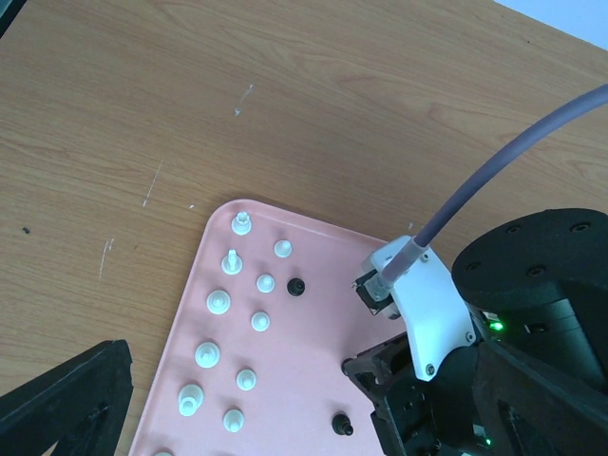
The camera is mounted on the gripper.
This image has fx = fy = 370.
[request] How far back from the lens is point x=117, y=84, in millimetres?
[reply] 347 mm
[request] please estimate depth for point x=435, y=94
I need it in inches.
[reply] 16.6 in
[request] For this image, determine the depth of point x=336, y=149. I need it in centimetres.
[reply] 37.7 cm
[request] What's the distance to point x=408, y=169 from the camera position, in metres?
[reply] 0.388 m
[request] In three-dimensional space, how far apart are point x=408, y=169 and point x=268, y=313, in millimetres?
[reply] 207 mm
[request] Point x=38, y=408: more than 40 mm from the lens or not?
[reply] Yes
